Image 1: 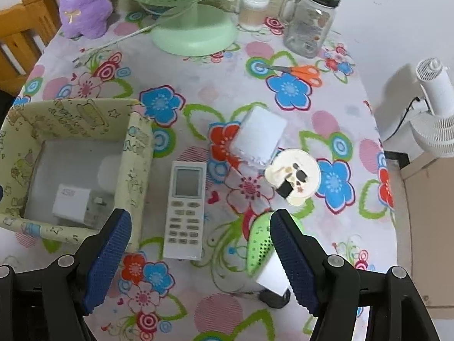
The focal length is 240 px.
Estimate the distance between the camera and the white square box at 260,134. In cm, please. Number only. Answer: 30.7
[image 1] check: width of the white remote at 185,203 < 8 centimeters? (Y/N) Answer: Y
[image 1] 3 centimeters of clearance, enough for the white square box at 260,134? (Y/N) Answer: N
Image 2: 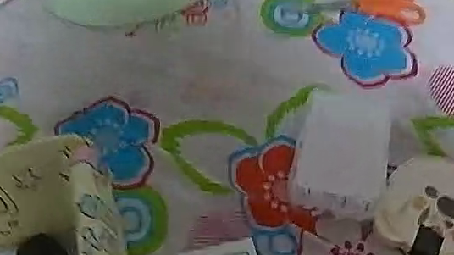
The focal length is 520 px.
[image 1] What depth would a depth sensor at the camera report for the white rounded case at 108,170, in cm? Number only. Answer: 28.7
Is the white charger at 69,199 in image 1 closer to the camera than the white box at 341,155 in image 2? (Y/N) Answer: Y
